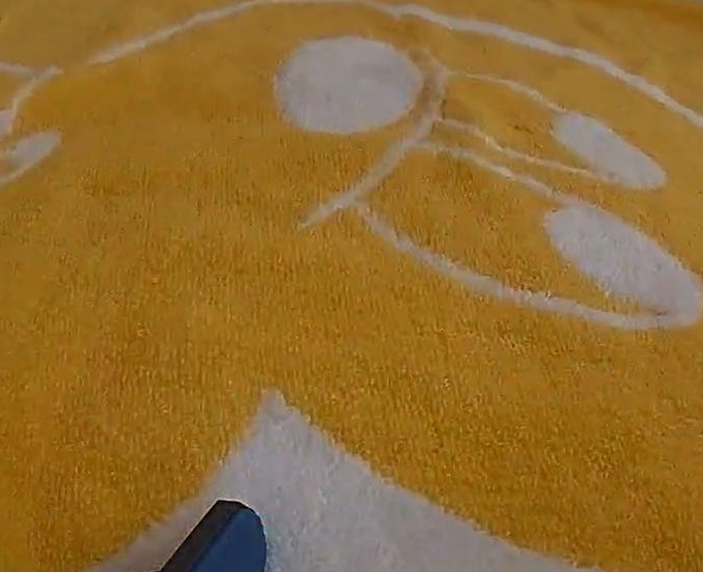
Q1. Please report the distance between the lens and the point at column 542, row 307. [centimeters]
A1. 16.7 cm

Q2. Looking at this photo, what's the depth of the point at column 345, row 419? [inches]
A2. 5.4 in

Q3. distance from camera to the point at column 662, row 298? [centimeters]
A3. 17.4 cm

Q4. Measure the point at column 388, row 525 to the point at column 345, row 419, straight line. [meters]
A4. 0.026 m

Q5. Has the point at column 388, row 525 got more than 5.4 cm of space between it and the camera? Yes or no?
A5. yes

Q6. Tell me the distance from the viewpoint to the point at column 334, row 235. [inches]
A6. 7.0 in

